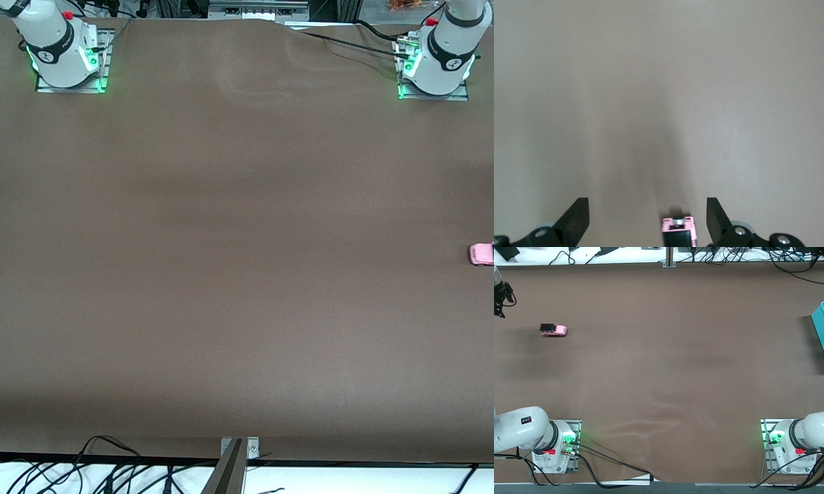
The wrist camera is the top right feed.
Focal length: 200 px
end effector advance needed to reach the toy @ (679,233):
13.0 cm
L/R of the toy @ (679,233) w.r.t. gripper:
Right
